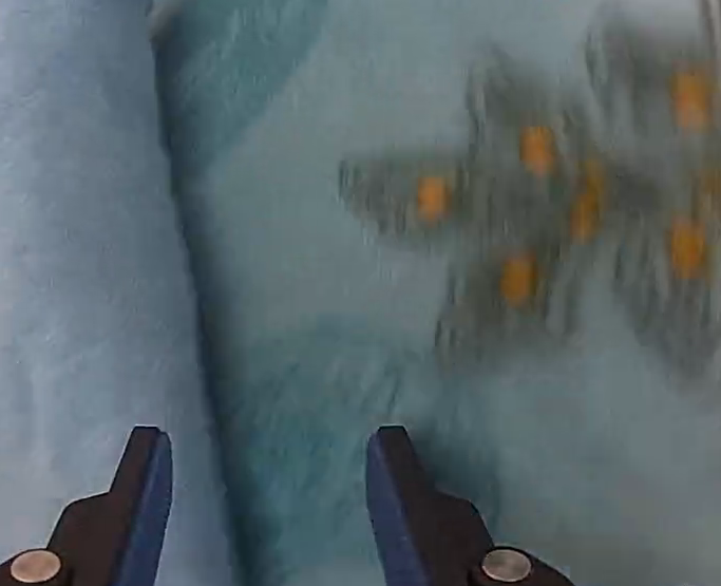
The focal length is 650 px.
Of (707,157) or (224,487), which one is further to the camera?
(224,487)

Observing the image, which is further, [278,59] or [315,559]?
[278,59]

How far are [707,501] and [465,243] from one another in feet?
0.23

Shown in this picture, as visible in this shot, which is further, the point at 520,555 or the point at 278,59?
the point at 278,59

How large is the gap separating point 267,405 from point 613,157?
97 mm

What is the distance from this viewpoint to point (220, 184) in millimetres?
188

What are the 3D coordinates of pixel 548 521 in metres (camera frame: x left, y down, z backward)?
(-0.034, 0.040, -0.106)

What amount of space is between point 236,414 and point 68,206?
75mm

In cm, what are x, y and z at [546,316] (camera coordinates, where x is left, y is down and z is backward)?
(-3.5, 0.4, -11.7)

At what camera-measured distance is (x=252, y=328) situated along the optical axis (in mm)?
165

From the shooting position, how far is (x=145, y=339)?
157 millimetres

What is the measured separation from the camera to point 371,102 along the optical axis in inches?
6.18

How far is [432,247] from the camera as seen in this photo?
5.37 inches

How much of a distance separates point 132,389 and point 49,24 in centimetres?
12.8

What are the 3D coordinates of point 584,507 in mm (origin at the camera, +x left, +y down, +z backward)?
(-39, 36, -103)

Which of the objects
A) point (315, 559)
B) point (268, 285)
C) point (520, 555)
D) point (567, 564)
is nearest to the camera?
point (520, 555)

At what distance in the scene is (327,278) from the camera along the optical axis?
0.15 metres

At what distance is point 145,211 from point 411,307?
0.274 ft

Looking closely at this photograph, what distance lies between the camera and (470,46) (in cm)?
14.1

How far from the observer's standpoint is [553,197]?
0.12 metres

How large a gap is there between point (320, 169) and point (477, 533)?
0.338 ft

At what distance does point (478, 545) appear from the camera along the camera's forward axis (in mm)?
86

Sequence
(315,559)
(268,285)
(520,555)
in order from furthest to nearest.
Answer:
(268,285) > (315,559) > (520,555)
